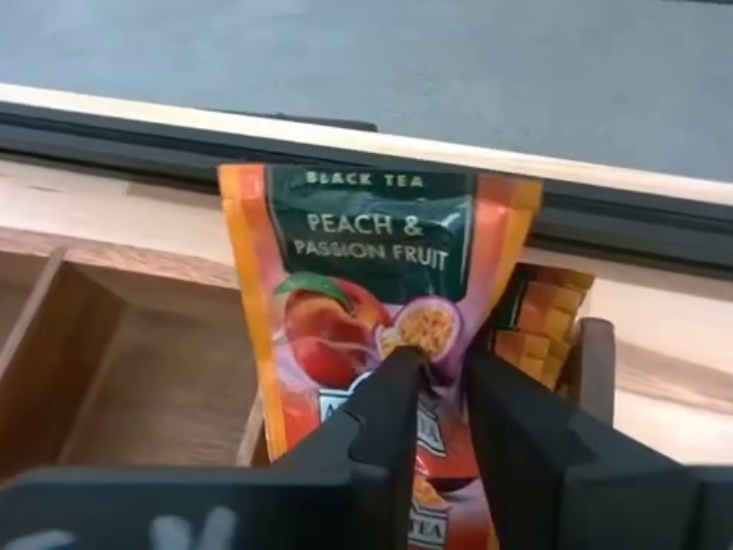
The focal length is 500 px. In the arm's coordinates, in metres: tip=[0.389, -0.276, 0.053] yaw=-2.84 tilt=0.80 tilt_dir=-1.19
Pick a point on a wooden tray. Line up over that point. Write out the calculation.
Wooden tray: at (26, 359)
Where the gripper would land: (440, 364)
Offset right in the image ≈ -0.120 m
Offset up in the image ≈ 0.011 m
Image right, in the arm's axes = (cos(yaw), sin(yaw)) = (cos(-2.84), sin(-2.84)) = (-0.955, -0.297)
Image up, in the arm's axes = (-sin(yaw), cos(yaw)) = (0.297, -0.955)
Move = offset right * image right + offset up * image up = -0.120 * (-0.955, -0.297) + 0.011 * (0.297, -0.955) = (0.118, 0.025) m
Goal = tip + move = (0.389, -0.276) + (0.118, 0.025) = (0.507, -0.251) m
Length of the move = sqrt(0.118^2 + 0.025^2) = 0.121 m
Lined up to begin with (within 0.02 m)? 0.121 >= 0.02, so no
